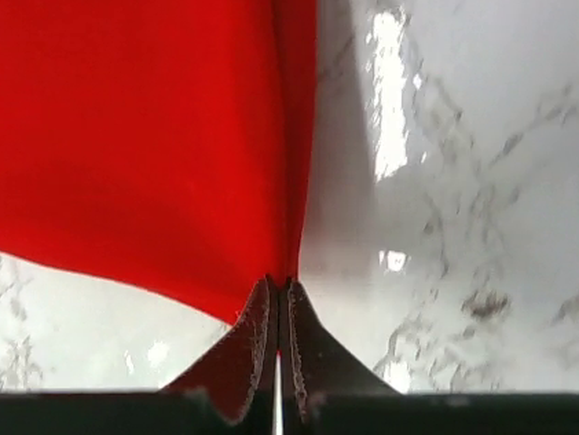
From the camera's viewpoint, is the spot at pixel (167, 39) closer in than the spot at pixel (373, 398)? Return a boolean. false
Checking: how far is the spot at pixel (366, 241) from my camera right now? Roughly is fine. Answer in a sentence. It's 16 centimeters away.
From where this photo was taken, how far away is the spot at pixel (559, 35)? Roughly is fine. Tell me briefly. 11 centimeters, roughly.
